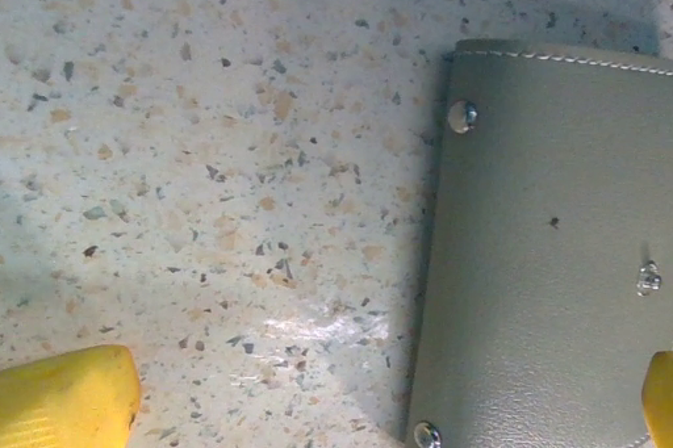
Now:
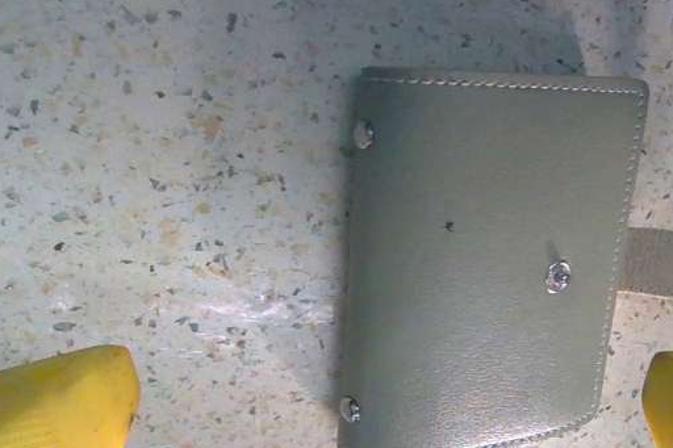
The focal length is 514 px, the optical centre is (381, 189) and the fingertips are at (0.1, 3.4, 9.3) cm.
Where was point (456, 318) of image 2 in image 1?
[551, 327]
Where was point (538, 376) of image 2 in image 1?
[621, 389]
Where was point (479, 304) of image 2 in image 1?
[575, 310]
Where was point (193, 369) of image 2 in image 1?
[245, 399]
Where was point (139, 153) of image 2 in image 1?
[196, 134]
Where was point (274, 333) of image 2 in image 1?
[338, 351]
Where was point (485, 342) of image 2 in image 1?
[577, 353]
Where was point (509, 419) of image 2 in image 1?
[588, 439]
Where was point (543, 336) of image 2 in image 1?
[629, 346]
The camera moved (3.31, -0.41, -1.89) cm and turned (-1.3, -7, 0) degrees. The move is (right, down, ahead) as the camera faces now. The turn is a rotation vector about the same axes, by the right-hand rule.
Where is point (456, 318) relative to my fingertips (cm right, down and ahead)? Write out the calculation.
In image 1: (551, 327)
Lens distortion: small
Without the rotation = (551, 327) rotated by (1.3, 7, 0) degrees = (623, 321)
Disparity in x = 623 - 456 = 167 px
Pixels from centre = 623 - 381 = 242 px
Depth = (focal length × move right - pixels from centre × move ahead) / disparity = (514 × 3.31 - 242 × (-1.89)) / 167 = (1701.34 - (-457.38)) / 167 = 2158.72 / 167 = 12.9 cm
Right of the camera = (x - centre x) × depth / focal length = (456 - 381) × 12.9 / 514 = 1.9 cm
Down from the camera = (y - centre y) × depth / focal length = (318 - 189) × 12.9 / 514 = 3.2 cm
From the fingertips = (right, down, depth) - fingertips = (1.9, 3.2, 12.9) - (0.1, 3.4, 9.3) = (1.8, -0.2, 3.6) cm
Between the fingers? no
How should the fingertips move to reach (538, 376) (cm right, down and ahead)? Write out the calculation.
In image 1: (621, 389)
Lens distortion: small
Without the rotation = (621, 389) rotated by (1.3, 7, 0) degrees = (700, 389)
Disparity in x = 700 - 538 = 162 px
Pixels from centre = 700 - 381 = 319 px
Depth = (focal length × move right - pixels from centre × move ahead) / disparity = (514 × 3.31 - 319 × (-1.89)) / 162 = (1701.34 - (-602.91)) / 162 = 2304.25 / 162 = 14.2 cm
Right of the camera = (x - centre x) × depth / focal length = (538 - 381) × 14.2 / 514 = 4.3 cm
Down from the camera = (y - centre y) × depth / focal length = (376 - 189) × 14.2 / 514 = 5.2 cm
From the fingertips = (right, down, depth) - fingertips = (4.3, 5.2, 14.2) - (0.1, 3.4, 9.3) = (4.2, 1.8, 4.9) cm
Between the fingers? no
